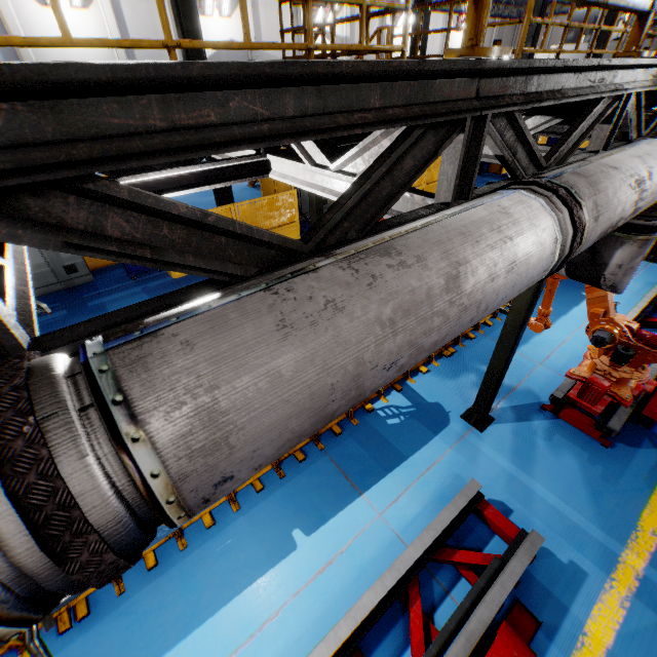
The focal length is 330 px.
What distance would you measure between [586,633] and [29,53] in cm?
2607

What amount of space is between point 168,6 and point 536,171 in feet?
81.5

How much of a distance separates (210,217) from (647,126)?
441 cm

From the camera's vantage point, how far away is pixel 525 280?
1.35 metres

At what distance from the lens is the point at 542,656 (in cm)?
294

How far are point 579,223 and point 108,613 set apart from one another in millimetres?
4997

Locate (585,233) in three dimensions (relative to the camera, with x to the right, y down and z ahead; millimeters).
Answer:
(1256, -464, 1604)

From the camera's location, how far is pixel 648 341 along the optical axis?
4430 mm

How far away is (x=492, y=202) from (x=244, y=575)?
4080 millimetres

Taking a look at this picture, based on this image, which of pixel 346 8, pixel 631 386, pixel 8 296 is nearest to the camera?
pixel 8 296

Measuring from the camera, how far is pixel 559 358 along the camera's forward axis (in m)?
5.92

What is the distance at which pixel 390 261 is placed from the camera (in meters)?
1.00

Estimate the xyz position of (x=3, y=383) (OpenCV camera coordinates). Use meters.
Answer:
(-0.58, 0.10, 0.59)

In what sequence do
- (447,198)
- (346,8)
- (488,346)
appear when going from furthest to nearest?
(346,8) > (488,346) > (447,198)

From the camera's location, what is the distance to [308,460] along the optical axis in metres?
4.48

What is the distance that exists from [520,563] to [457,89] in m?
3.96

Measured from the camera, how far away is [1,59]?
15.2 metres

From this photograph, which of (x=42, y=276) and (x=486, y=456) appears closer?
(x=486, y=456)

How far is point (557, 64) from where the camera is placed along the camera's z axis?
5.66 ft

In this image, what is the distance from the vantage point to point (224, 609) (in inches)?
128

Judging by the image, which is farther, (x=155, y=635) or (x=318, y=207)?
(x=318, y=207)

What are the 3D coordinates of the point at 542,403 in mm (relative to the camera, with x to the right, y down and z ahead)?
(3347, 1180, 5137)

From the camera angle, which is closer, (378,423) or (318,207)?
(378,423)
